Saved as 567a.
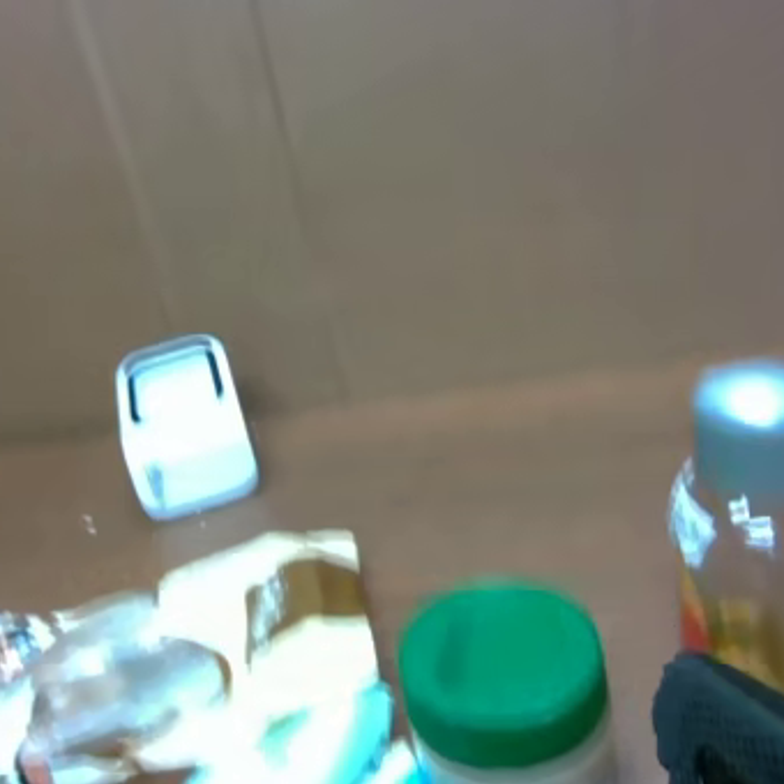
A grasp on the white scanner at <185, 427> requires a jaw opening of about 9 centimeters.
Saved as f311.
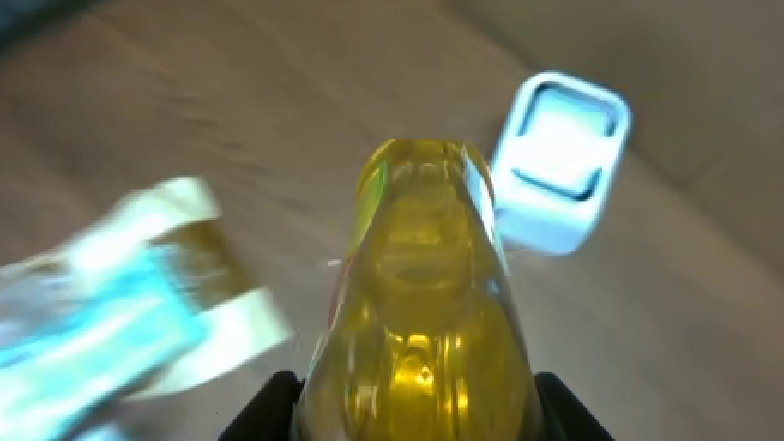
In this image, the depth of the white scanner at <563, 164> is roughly 42 centimeters.
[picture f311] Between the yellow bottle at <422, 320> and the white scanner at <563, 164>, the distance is 35 centimeters.
